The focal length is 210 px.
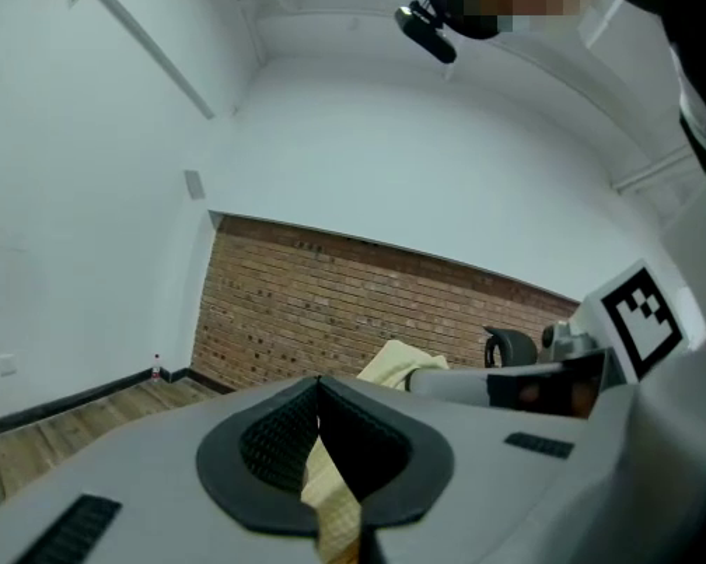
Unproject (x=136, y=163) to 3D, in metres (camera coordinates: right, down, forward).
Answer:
(-1.111, -0.648, 0.670)

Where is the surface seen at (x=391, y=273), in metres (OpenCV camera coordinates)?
(0.252, -0.055, 1.390)

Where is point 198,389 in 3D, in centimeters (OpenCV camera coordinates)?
(-113.9, 83.5, 122.9)

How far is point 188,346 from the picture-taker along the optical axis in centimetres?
128.8

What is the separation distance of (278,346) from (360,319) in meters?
0.593

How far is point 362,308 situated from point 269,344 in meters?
0.683

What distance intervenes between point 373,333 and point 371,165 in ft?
3.568

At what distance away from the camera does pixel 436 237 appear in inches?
49.94

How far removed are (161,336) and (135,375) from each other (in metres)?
0.348

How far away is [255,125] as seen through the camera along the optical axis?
126.1 centimetres

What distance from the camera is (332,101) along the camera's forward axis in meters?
1.281

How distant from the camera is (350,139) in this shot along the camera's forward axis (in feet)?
4.176

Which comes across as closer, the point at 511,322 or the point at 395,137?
the point at 395,137

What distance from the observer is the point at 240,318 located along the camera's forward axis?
135.1 cm

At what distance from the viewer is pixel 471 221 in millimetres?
1278

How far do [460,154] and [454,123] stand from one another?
277 mm

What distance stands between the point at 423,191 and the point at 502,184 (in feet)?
2.030

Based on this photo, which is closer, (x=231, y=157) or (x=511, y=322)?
(x=231, y=157)

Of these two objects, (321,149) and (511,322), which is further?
(511,322)

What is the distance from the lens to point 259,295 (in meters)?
1.362

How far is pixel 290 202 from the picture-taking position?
49.20 inches
